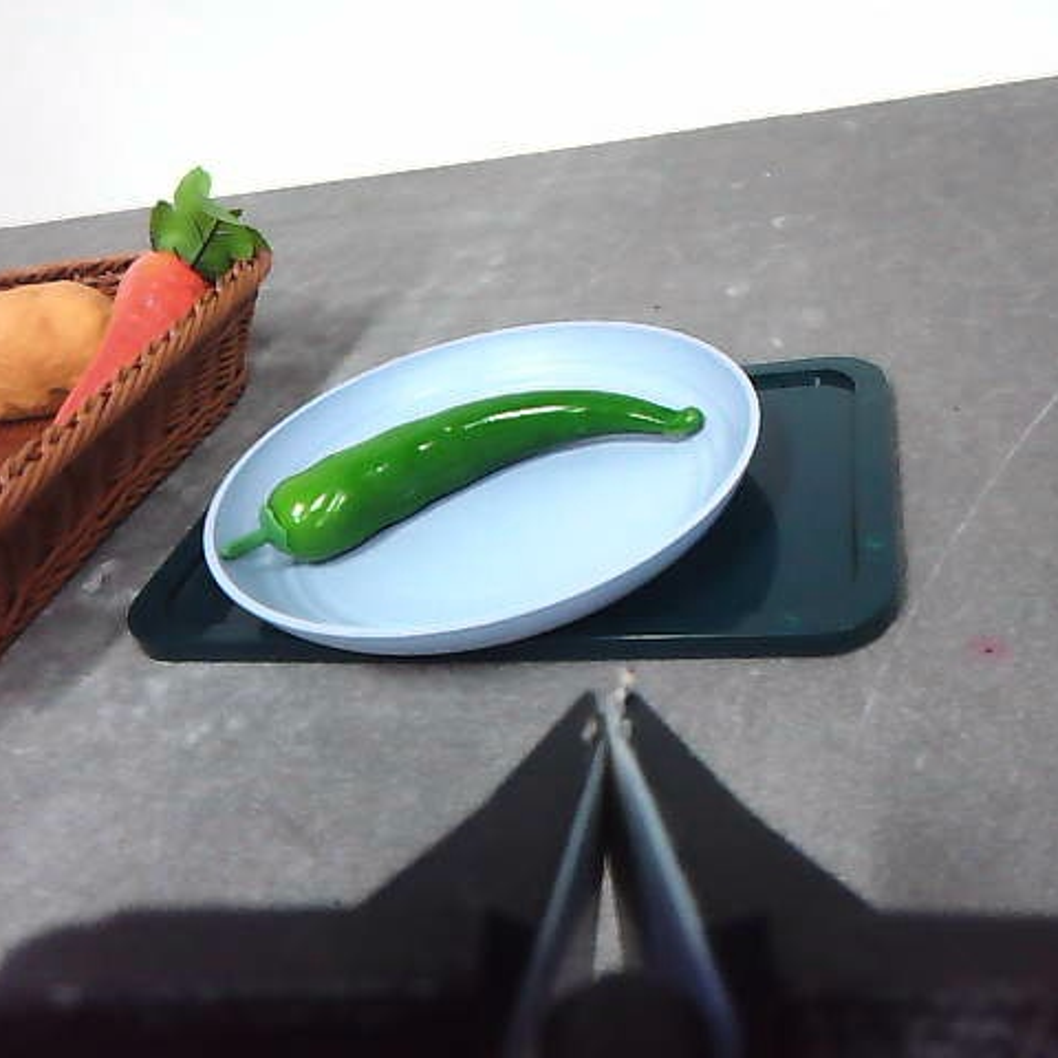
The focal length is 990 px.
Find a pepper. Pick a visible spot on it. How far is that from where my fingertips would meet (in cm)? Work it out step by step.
Where the fingertips would meet: pixel (616, 764), depth ≈ 12.3 cm
Pepper: pixel (329, 508), depth ≈ 34.2 cm
Forward = object depth - fingertip depth = 34.2 - 12.3 = 21.9 cm
Right of the fingertips ≈ -9.7 cm
Down from the fingertips ≈ -3.6 cm
Distance = √(forward² + right² + down²) = √(21.9² + (-9.7)² + (-3.6)²) = 24.2 cm
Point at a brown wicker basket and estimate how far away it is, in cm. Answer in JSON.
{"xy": [1, 505], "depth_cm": 32.5}
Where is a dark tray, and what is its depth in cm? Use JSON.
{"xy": [794, 571], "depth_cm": 31.1}
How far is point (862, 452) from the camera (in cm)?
34.9
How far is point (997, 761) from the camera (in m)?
0.25
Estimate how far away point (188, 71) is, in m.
0.73
